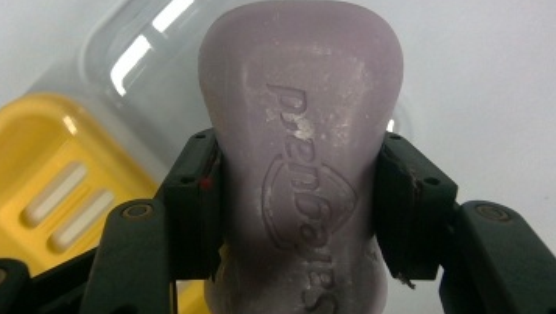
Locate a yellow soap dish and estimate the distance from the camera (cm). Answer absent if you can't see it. 33,191, 15.1 centimeters
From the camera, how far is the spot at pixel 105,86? 15.3 centimeters
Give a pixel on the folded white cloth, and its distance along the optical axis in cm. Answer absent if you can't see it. absent
